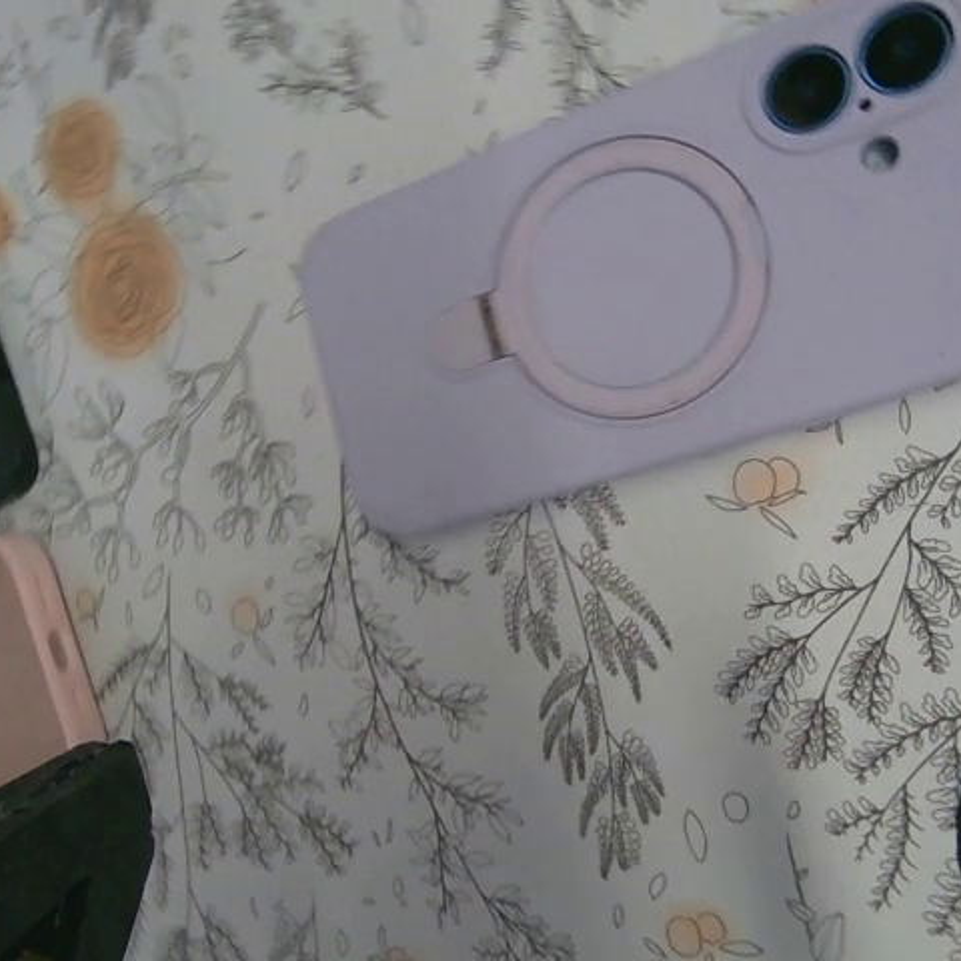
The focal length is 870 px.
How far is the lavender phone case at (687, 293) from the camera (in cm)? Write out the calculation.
Actual size ≈ 7.5 cm
Opposite edges: (621, 92), (736, 440)
Apparent size = √((736 - 621)² + (440 - 92)²) = 367 px
Depth = focal length × actual size / apparent size = 870 × 7.5 / 367 = 17.8 cm
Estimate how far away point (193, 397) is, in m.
0.228
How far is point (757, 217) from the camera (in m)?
0.171
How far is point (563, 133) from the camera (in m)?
0.181
